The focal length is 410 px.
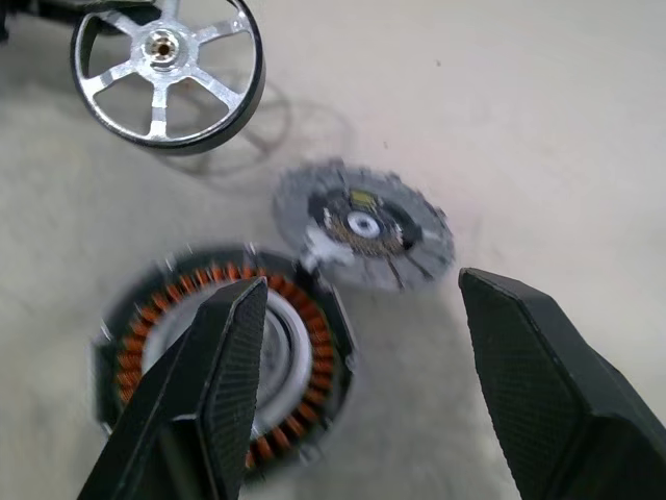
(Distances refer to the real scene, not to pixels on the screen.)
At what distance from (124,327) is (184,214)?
0.070 metres

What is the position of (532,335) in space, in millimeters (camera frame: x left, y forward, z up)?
(-35, 70, -15)

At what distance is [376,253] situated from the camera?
7.59 inches

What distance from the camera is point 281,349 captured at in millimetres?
160

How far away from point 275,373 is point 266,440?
0.078 feet

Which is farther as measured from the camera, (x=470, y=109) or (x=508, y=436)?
(x=470, y=109)

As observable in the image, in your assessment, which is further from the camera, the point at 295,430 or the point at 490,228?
the point at 490,228

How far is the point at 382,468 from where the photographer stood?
0.491 feet

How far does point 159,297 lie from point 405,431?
0.109m

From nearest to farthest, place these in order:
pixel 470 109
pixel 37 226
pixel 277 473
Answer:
pixel 277 473 < pixel 37 226 < pixel 470 109

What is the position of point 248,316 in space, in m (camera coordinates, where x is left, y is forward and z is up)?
(0.017, 0.086, -0.014)

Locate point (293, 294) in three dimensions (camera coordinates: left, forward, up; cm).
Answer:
(1.4, 17.0, -1.8)

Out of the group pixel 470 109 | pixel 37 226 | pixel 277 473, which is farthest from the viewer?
pixel 470 109

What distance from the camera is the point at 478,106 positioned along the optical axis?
0.929 feet

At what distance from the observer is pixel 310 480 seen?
144mm

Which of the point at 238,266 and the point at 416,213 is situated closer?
the point at 238,266

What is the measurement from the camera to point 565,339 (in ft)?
0.222

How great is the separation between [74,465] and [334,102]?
232 mm

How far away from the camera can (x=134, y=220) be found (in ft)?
0.655

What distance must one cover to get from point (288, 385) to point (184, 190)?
0.118 m

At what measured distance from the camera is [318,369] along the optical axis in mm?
158

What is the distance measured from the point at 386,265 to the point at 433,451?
78mm

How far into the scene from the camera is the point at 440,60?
1.020 ft
